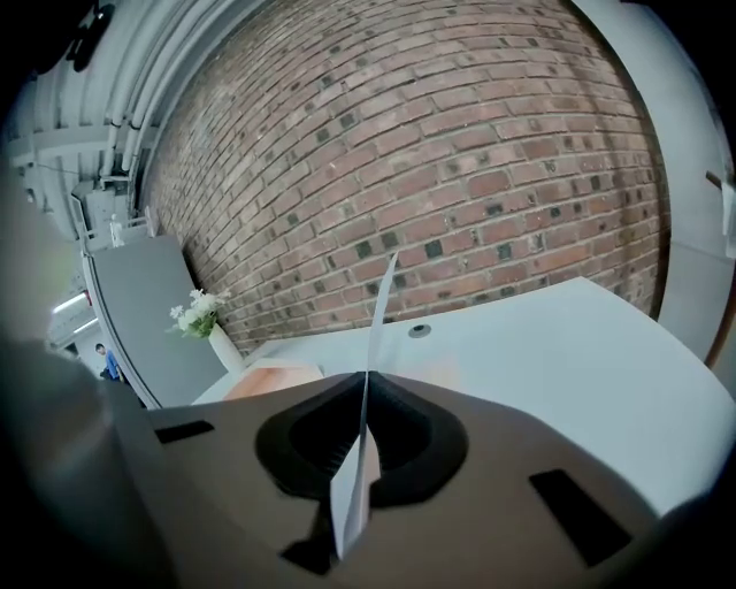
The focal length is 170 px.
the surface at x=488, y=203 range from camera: 34.8 cm
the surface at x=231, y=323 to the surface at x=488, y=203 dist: 126.0 cm
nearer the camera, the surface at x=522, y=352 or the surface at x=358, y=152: the surface at x=522, y=352
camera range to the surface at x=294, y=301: 62.4 cm
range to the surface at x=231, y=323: 84.2 cm
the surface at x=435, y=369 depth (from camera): 29.2 cm
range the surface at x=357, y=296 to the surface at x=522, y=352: 44.1 cm
